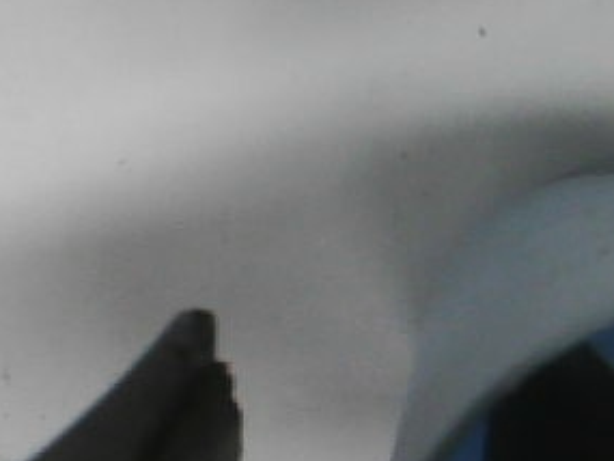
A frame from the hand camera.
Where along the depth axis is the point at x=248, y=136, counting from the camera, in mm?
Roughly 168 millimeters.
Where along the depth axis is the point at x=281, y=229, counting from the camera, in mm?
Roughly 172 millimeters.
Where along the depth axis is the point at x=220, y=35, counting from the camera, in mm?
Roughly 164 millimeters.
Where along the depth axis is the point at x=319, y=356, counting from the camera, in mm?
Roughly 176 millimeters.
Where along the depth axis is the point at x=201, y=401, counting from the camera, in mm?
Roughly 109 millimeters.
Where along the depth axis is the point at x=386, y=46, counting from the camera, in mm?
Roughly 163 millimeters.
